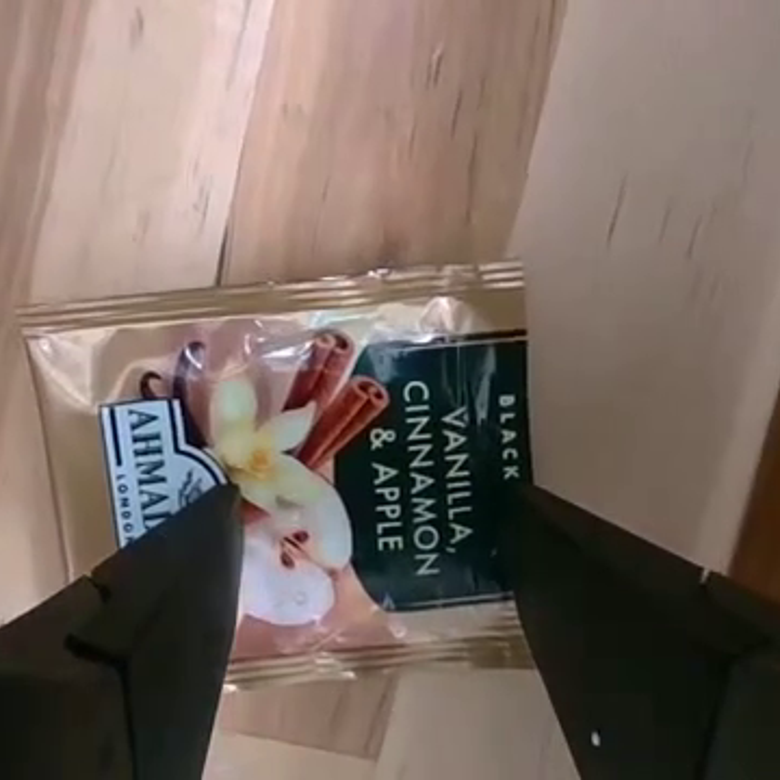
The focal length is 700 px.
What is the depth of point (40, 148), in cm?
10.5
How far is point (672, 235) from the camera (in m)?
0.109
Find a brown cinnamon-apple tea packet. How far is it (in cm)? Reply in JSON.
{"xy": [328, 391], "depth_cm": 10.8}
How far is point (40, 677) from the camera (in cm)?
4.4
